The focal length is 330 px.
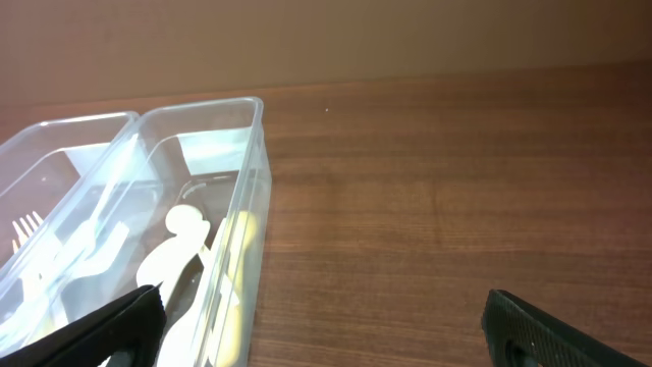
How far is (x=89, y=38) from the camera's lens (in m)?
0.583

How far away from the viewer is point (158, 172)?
0.385m

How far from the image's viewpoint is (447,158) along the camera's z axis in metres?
0.397

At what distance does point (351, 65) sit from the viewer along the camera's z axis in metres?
0.581

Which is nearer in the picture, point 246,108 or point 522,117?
point 246,108

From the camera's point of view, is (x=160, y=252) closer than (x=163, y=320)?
No

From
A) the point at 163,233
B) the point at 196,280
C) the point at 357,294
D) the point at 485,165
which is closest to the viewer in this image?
the point at 357,294

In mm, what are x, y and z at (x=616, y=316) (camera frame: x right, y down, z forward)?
(210, 96, 234)

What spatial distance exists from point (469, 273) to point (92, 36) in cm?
70.0

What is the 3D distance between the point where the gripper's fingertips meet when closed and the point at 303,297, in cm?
19.0

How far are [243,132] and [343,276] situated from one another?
193mm

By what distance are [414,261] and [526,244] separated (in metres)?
0.101

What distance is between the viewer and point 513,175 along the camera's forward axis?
0.360 meters

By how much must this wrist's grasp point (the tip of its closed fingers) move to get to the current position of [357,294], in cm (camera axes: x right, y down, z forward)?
(2.8, 5.7, 17.6)

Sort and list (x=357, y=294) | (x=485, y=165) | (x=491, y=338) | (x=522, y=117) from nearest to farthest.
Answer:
(x=491, y=338), (x=357, y=294), (x=485, y=165), (x=522, y=117)

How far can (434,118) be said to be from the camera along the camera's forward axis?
0.469 meters

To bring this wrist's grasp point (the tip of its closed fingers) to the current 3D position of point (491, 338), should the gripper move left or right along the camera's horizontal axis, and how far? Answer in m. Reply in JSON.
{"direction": "right", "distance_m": 0.047}

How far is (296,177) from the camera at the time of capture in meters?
0.399

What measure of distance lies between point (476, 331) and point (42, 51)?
811 mm

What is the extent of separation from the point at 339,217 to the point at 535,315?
0.268m

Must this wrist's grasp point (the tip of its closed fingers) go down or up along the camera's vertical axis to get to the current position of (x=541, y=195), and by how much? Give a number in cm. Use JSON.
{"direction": "up", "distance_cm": 2.2}

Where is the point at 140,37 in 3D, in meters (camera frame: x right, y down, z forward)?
(-0.322, -0.255, 0.576)

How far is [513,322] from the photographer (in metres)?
0.081

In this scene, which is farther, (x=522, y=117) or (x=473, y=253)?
(x=522, y=117)

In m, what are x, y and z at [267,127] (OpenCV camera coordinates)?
(-0.084, -0.082, 0.501)

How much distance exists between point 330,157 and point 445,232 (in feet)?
0.571

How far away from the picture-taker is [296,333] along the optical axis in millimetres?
251
